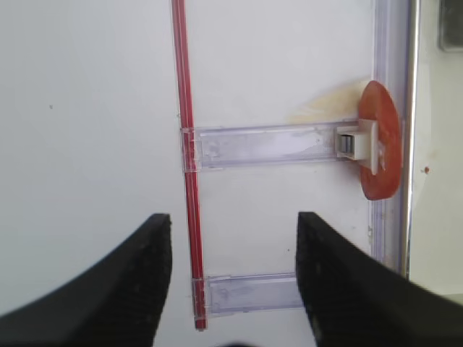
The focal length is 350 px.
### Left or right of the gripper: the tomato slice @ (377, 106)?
right

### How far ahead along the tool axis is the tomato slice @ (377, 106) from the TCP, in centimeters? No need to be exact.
15

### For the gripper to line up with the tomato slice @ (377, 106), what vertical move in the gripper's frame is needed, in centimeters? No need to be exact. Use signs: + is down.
-1

